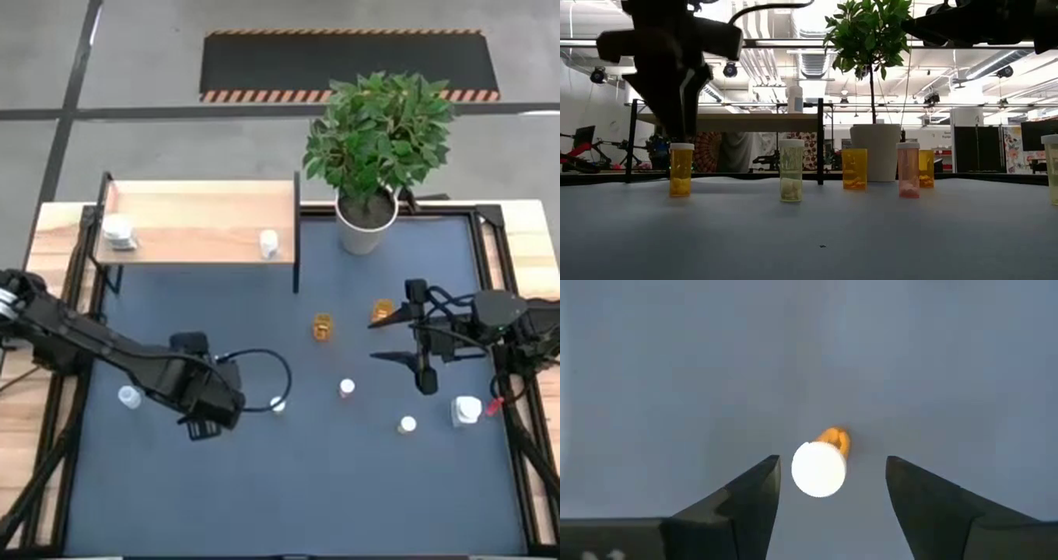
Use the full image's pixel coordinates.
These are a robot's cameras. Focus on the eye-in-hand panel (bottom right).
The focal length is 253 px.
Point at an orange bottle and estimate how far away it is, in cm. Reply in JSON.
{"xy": [821, 465], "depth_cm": 11.6}
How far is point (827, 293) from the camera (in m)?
0.160
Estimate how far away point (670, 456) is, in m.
0.205
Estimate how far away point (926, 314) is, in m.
0.150
